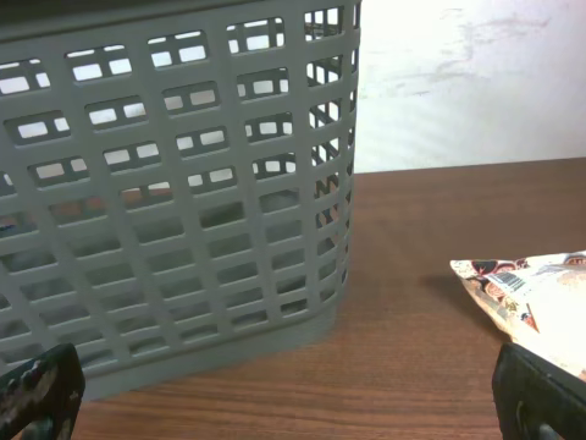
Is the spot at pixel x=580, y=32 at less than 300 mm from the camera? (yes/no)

no

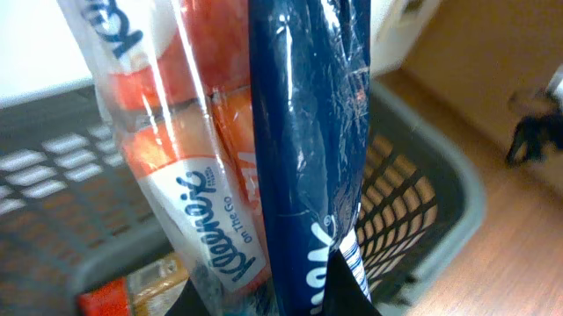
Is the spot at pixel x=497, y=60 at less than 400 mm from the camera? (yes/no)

no

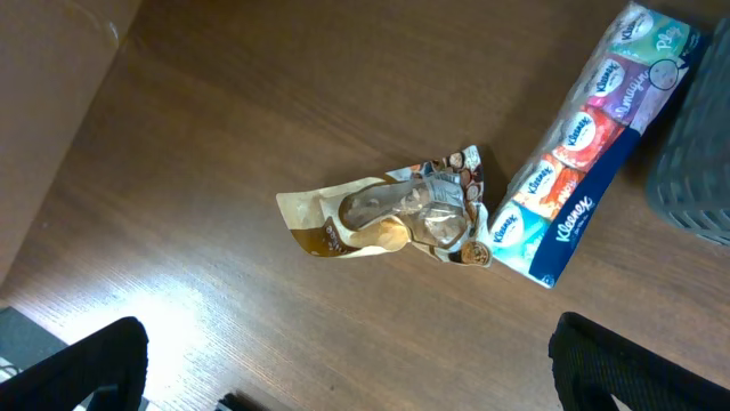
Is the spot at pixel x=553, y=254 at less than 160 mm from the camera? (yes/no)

no

